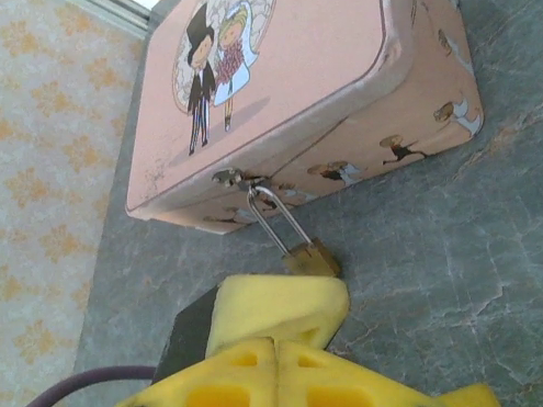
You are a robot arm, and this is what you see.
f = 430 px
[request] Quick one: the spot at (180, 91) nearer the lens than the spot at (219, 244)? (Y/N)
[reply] Y
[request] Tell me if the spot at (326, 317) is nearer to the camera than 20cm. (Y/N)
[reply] Y
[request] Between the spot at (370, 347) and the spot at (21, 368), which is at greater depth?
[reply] the spot at (21, 368)
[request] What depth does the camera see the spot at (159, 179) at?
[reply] around 29.9cm
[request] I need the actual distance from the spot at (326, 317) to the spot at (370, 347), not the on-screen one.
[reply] around 14.5cm
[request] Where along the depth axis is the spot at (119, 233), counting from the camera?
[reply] around 56.0cm
